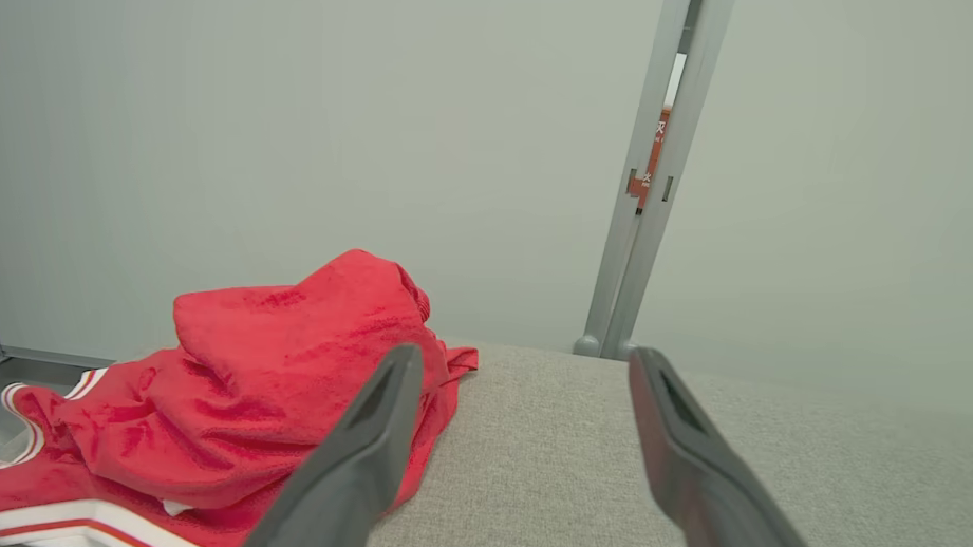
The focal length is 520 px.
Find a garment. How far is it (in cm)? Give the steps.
Position in the image: (172, 442)
Edges: (16, 543), (427, 328)
Apparent size = √((427 − 16)² + (543 − 328)²) = 464 px
Physical size ≈ 22.6 cm
Depth = focal length × physical size / apparent size = 520 × 22.6 / 464 = 25.3 cm
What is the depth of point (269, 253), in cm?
74.6
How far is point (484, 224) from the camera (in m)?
0.726
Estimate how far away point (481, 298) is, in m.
0.778
